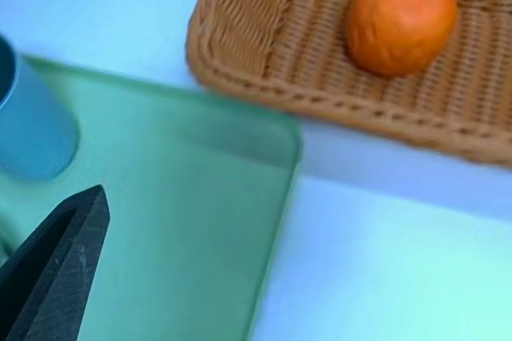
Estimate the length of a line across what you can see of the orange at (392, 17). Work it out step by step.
Real size ~ 7.3 cm
Edges: (345, 17), (456, 17)
Size in the image = 456 - 345 = 111 px
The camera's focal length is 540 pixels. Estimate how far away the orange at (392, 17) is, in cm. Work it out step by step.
Distance from the camera = focal length * real size / size in the image = 540 * 7.3 / 111 = 35.5 cm
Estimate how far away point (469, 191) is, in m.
0.392
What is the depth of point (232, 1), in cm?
37.1
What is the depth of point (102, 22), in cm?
45.6
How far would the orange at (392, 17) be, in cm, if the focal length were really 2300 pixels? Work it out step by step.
Distance from the camera = focal length * real size / size in the image = 2300 * 7.3 / 111 = 151.3 cm
